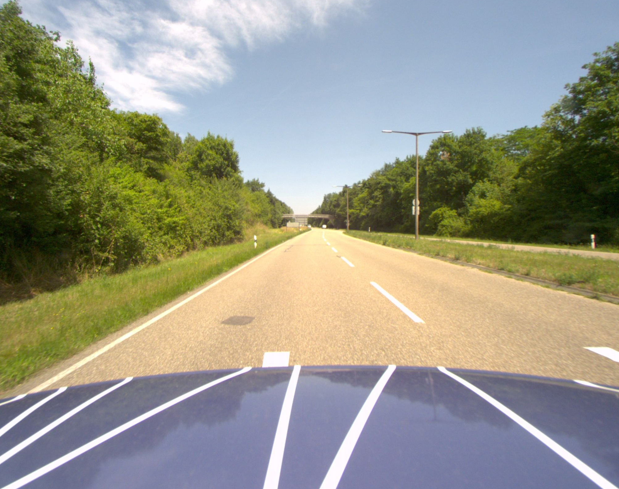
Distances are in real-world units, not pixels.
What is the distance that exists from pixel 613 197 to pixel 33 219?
3349 cm

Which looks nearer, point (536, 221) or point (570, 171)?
point (570, 171)

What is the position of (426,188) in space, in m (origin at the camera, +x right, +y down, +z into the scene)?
(20.73, -9.99, 50.26)

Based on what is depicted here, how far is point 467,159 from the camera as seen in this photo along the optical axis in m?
42.4

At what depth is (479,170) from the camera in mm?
40049

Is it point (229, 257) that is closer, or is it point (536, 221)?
point (229, 257)

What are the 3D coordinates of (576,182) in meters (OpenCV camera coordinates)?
(22.82, -5.36, 24.74)

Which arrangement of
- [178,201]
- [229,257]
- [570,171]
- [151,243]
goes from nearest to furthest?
[151,243] < [229,257] < [178,201] < [570,171]

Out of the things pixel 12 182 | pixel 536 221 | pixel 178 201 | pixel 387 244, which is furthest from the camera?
pixel 536 221

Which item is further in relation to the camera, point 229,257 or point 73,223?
point 229,257

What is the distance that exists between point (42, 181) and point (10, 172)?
0.62 m

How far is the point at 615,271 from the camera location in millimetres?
8485

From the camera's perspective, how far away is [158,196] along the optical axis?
593 inches

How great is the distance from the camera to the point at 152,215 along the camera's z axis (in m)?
13.4

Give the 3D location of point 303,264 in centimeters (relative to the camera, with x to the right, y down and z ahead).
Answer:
(-28, 82, 1174)

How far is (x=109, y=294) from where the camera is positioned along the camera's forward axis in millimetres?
6668

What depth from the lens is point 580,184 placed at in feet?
80.9

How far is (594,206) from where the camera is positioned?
24.5 meters

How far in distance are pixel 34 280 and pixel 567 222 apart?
31.7 metres

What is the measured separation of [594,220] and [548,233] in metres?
4.03

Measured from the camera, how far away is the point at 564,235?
2401 centimetres

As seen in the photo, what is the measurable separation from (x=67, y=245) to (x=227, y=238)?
1380 cm

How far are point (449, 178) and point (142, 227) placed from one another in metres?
40.5
